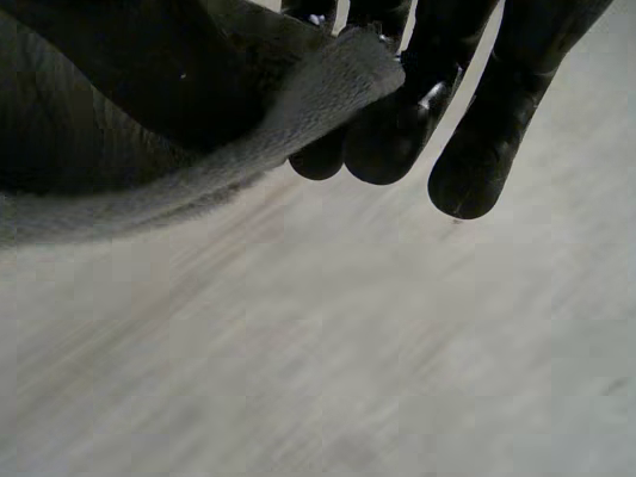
Relative to the camera, the spot at (411, 218) sits at a depth of 67.1 centimeters.
The spot at (161, 258) appears at a camera distance of 60.5 centimeters.
From the look of it, the spot at (621, 192) is 72.9 centimeters from the camera.
Seen from the camera, the spot at (112, 369) lies at a depth of 53.2 centimeters.
Seen from the camera, the spot at (557, 292) lies at a depth of 63.3 centimeters.
